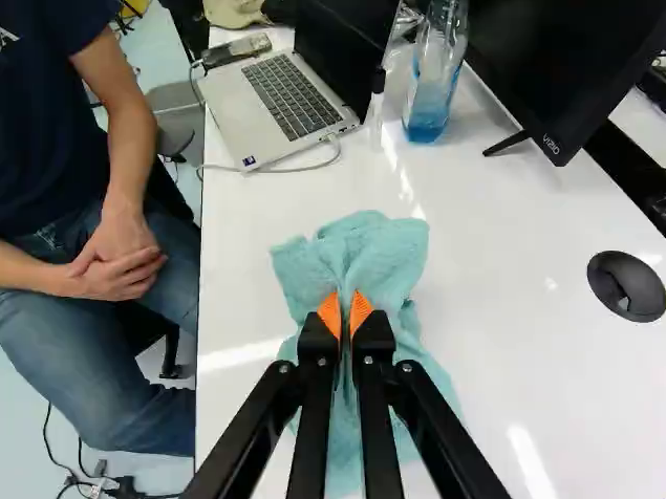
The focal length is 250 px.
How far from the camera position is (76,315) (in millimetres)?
505

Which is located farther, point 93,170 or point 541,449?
point 93,170

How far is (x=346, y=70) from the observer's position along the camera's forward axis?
1.456 feet

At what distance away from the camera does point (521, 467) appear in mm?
203

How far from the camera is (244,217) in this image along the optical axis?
14.65 inches

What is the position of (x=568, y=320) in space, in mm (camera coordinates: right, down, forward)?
(261, 78, 259)

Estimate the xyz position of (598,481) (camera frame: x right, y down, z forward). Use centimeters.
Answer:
(23.5, 20.6, 19.0)

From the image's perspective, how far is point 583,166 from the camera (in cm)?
36.2

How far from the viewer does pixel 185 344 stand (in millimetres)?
1028

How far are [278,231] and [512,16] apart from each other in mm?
437

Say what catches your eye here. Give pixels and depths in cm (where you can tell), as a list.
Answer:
- blue-green cloth towel [370,257]
- glossy white tabletop [522,335]: 25.7 cm

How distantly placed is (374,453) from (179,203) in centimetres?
89.3

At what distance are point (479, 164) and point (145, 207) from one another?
0.70 meters

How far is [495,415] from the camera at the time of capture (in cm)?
22.4

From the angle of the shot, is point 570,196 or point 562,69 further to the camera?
point 570,196

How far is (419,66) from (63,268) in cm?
66.9

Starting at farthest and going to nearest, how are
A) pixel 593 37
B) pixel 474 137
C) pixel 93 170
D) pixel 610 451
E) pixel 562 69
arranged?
pixel 93 170, pixel 474 137, pixel 562 69, pixel 593 37, pixel 610 451

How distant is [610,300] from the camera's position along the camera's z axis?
0.862 ft
